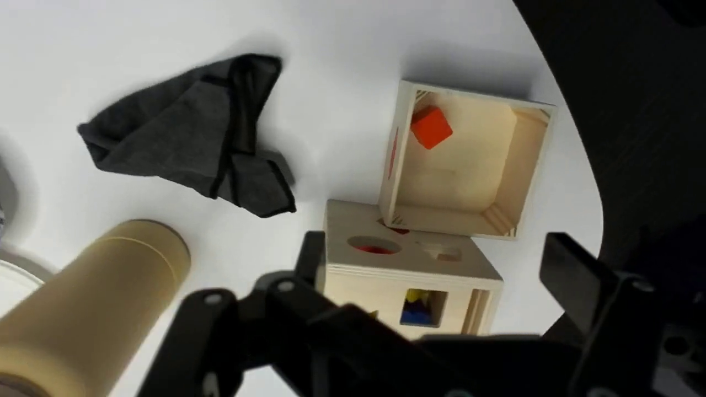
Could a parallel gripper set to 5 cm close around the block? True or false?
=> True
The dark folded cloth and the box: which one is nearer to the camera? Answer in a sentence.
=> Of the box and the dark folded cloth, the one nearer the lens is the dark folded cloth.
